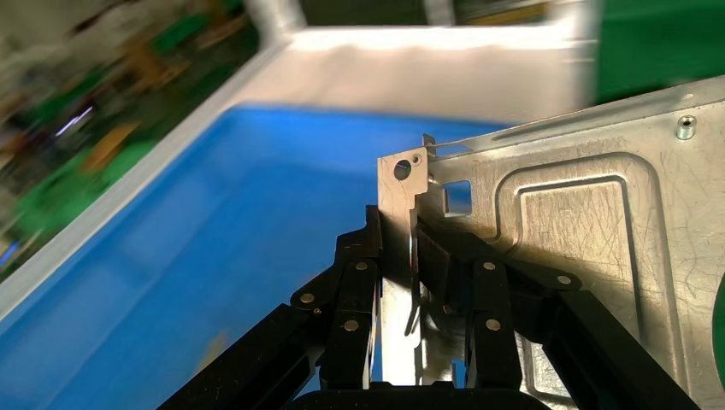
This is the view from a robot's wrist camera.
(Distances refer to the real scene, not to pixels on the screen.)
**Question:** distance between point (404, 244) and point (436, 209)? A rough figure will do.
**Answer:** 2 cm

**Question:** What's the depth of point (404, 244) in this frame? A rough figure will do.
**Answer:** 15 cm

**Question:** From this vantage point, how far off is point (399, 250)? A rough figure will do.
**Answer:** 15 cm

**Question:** Let me know the depth of point (436, 209). A rough figure will do.
**Answer:** 16 cm

